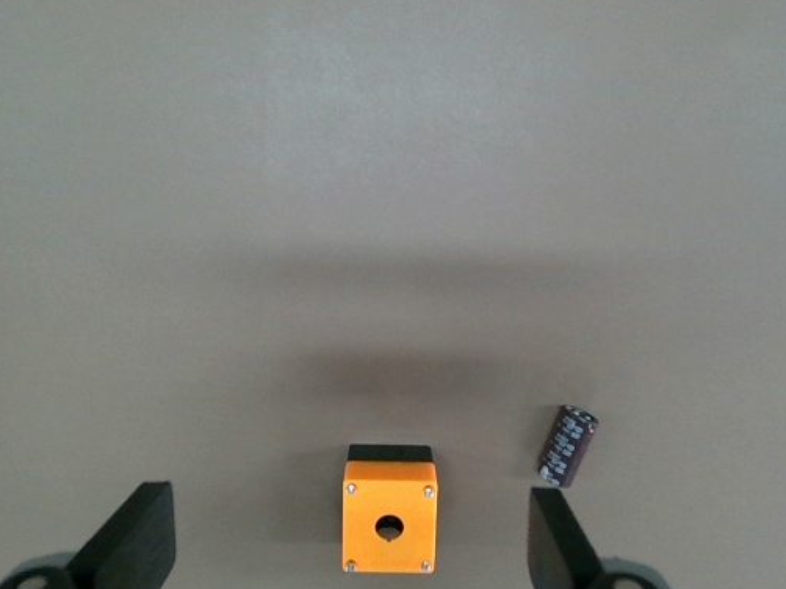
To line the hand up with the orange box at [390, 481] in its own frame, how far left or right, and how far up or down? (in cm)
right by 0.9, down by 12.5
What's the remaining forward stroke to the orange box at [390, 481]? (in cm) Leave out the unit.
28.2
